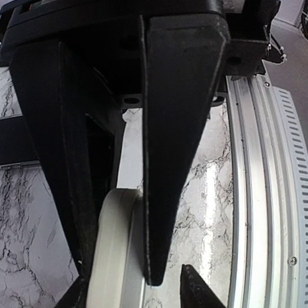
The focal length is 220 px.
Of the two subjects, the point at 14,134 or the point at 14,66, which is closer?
the point at 14,66

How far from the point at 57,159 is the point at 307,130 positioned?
0.371m

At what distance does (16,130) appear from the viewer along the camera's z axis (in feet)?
0.802

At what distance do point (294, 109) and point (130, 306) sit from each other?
1.238 ft

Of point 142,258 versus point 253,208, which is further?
point 253,208

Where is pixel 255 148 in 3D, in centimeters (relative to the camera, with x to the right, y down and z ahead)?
(13.4, -0.7, 27.7)

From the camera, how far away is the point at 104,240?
0.231 feet

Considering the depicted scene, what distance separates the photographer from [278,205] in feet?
0.793

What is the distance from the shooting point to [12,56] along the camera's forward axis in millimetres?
59

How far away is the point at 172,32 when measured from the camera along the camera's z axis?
0.160ft

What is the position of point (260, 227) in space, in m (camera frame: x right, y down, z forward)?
(0.122, 0.082, 0.228)

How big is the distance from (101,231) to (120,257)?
1.1cm

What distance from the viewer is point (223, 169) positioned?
10.04 inches

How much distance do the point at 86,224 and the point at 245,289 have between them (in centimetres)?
21.1

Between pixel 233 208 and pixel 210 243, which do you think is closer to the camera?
pixel 210 243

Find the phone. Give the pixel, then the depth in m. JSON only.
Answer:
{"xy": [3, 146], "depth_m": 0.233}

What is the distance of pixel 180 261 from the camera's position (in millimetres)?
203

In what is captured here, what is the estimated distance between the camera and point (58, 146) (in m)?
0.059
